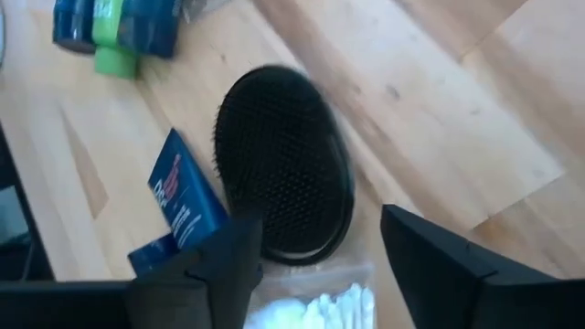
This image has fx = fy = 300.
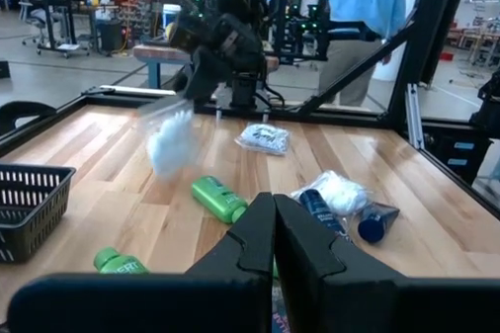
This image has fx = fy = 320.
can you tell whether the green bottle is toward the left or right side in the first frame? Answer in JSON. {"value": "left"}
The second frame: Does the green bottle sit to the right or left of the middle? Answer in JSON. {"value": "left"}
